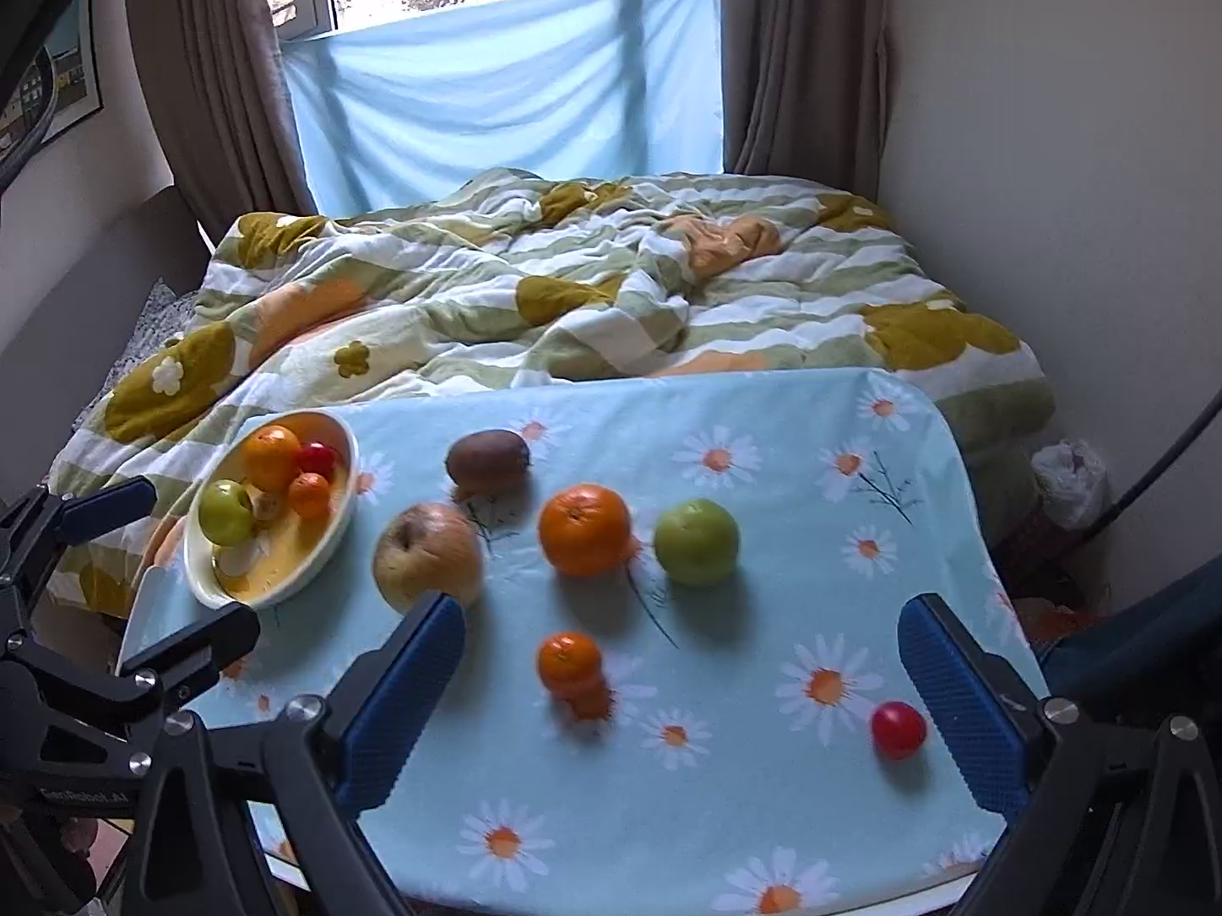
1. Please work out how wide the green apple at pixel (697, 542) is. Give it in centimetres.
5.1 cm
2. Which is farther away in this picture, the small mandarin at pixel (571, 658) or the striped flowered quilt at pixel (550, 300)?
the striped flowered quilt
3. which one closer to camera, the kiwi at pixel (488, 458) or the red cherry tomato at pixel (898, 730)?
the red cherry tomato
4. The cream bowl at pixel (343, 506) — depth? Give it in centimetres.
31.3 cm
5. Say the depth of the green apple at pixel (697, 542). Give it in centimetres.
28.8 cm
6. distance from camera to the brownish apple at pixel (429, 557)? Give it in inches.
10.3 in
